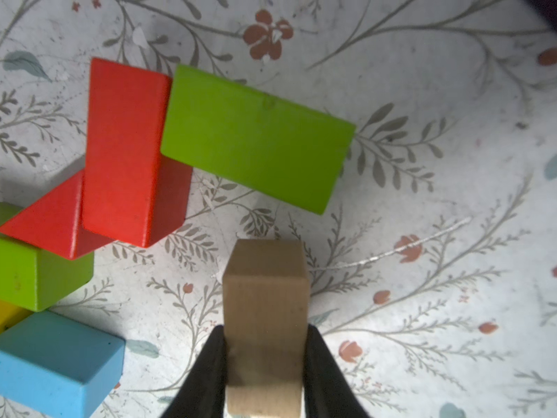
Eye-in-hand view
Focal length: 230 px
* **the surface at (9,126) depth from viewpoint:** 12 cm
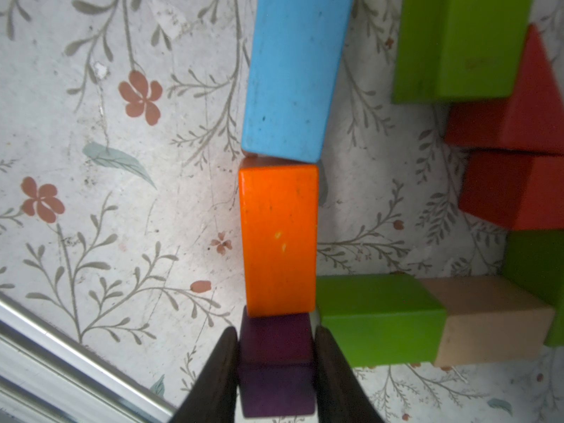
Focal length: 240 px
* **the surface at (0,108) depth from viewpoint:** 9 cm
